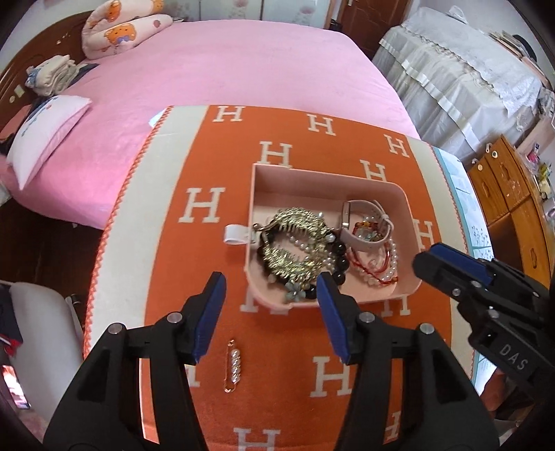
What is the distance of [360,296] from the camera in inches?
7.86

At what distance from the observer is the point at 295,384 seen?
0.510 ft

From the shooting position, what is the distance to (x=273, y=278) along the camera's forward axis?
0.627ft

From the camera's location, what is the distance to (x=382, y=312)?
0.638 ft

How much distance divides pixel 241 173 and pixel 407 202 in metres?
0.200

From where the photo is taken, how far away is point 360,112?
573mm

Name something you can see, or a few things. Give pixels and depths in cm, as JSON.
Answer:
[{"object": "tray", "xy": [322, 177], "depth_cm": 21.2}, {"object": "flower clip", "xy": [294, 291], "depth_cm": 18.9}]

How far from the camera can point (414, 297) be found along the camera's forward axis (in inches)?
8.03

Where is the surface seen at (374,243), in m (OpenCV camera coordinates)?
(0.098, 0.023, 0.187)

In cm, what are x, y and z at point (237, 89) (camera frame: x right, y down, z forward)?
(-10.5, -39.3, 56.0)

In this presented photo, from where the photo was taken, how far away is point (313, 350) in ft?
0.568

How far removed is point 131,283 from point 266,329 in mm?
146

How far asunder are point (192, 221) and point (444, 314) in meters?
0.343

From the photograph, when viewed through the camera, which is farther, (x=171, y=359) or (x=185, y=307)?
(x=185, y=307)

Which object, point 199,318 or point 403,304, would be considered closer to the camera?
point 199,318

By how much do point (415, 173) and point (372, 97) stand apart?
0.521 meters

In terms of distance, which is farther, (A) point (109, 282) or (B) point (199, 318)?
(A) point (109, 282)

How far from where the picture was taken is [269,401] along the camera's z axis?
14.5 centimetres
